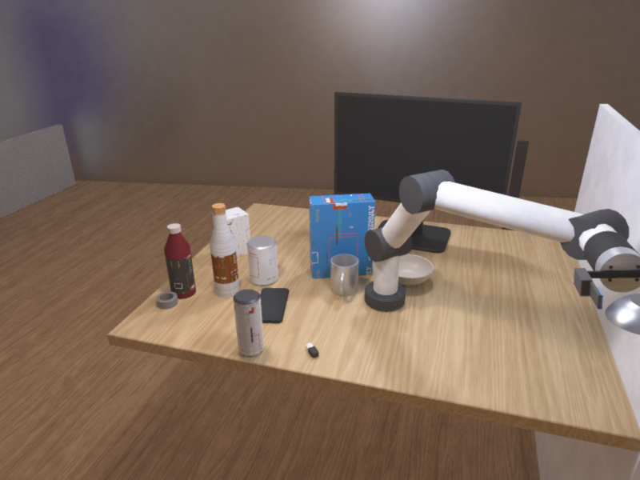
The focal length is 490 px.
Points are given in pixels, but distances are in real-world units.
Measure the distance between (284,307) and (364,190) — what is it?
51.0cm

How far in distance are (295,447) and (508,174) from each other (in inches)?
42.31

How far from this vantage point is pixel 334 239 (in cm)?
124.4

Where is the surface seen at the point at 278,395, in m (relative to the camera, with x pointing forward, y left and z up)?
(1.827, 0.152, -0.576)

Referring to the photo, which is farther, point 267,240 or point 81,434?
point 81,434

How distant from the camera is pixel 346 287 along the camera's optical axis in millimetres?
1199

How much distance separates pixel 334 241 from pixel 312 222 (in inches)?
3.13

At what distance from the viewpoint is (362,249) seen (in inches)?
49.85

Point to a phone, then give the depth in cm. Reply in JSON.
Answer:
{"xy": [274, 304], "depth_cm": 116.7}

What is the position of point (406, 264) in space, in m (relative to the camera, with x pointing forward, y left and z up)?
(1.319, -0.232, -0.065)

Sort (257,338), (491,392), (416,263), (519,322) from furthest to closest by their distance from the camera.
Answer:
(416,263) → (519,322) → (257,338) → (491,392)

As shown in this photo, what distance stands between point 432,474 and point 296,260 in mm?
794

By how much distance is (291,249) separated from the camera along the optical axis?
1442 mm

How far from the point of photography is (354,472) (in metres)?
1.528

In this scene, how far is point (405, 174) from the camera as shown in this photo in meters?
1.430

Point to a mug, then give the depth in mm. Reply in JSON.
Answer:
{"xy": [344, 275], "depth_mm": 1165}

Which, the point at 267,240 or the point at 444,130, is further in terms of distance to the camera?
the point at 444,130

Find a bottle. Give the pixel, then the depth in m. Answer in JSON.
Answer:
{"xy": [179, 263], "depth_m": 1.164}

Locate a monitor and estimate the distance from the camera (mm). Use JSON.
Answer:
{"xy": [422, 145], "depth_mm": 1378}

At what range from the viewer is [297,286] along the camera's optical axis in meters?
1.253

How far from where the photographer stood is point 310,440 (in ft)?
5.380
